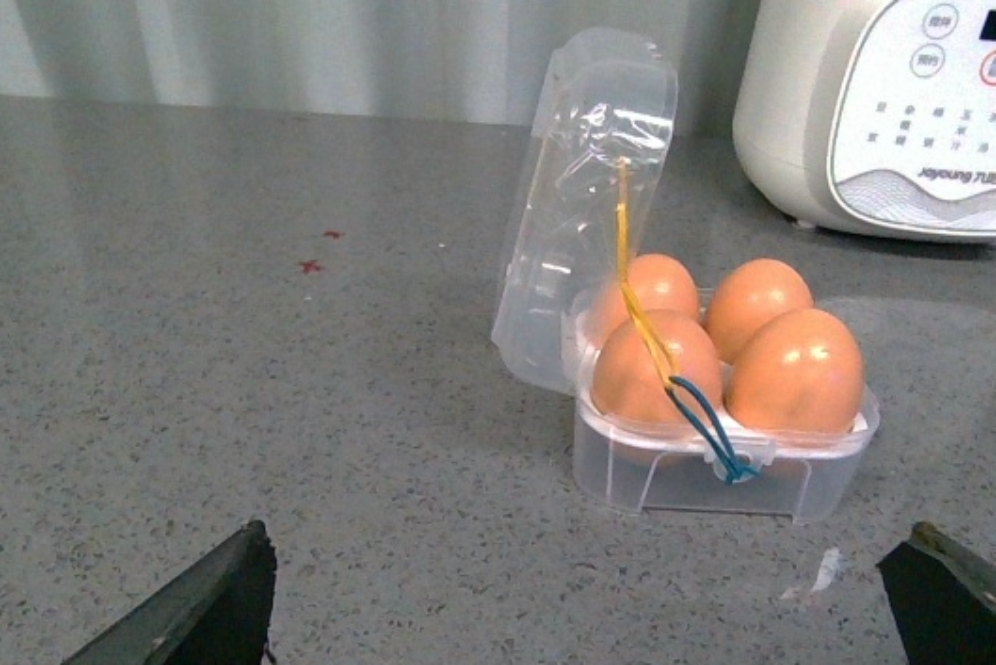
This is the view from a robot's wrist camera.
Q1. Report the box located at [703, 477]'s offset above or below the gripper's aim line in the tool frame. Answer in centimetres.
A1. down by 8 centimetres

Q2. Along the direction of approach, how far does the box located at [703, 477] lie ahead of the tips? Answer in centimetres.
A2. around 12 centimetres

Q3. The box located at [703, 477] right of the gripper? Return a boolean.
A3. true

